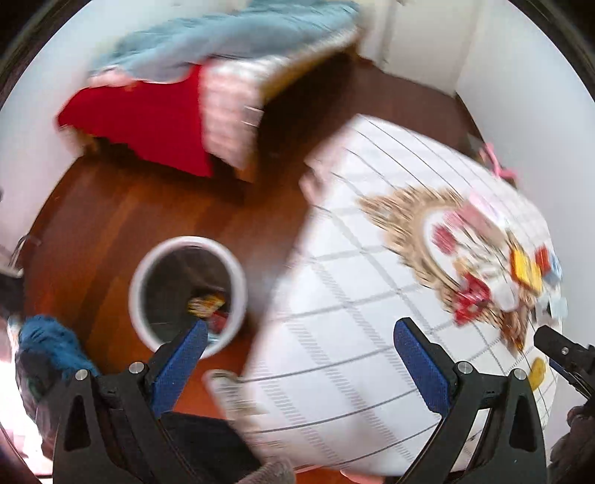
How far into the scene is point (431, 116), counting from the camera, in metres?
1.283 m, roughly.
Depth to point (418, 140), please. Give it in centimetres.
About 37.5 cm from the camera.
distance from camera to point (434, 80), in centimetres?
154.5 cm or so.
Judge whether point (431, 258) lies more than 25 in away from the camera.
No.
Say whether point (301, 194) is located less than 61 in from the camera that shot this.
Yes.
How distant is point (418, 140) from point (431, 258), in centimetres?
roughly 26.8 cm
